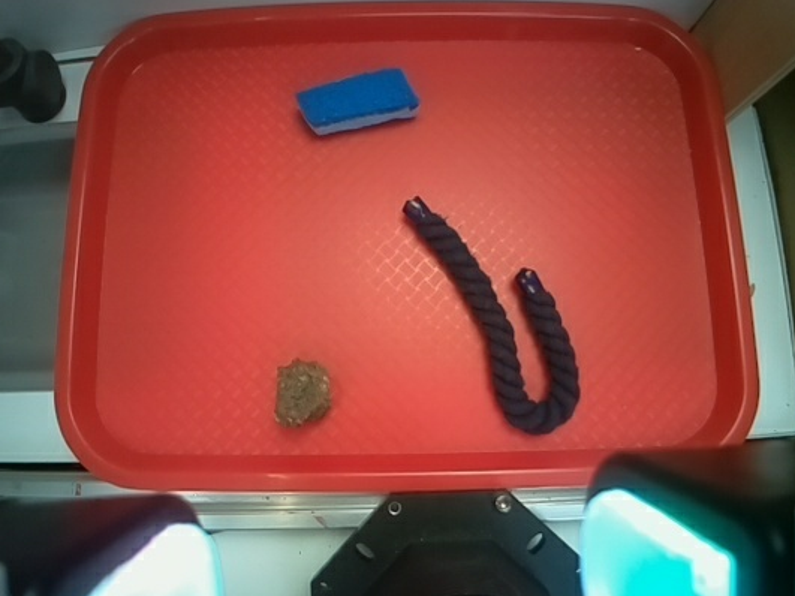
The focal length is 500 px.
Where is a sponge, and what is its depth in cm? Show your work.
Position in the image: (358, 99)
Endpoints: (301, 114), (414, 89)
Size in pixels = √((414 - 301)² + (114 - 89)²) = 116 px
Real size ≈ 7.2 cm
Distance = focal length · real size / size in pixels = 500 · 7.2 / 116 = 31.0 cm
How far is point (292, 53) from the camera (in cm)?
32.0
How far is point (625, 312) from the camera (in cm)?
30.6
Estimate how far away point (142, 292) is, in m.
0.299
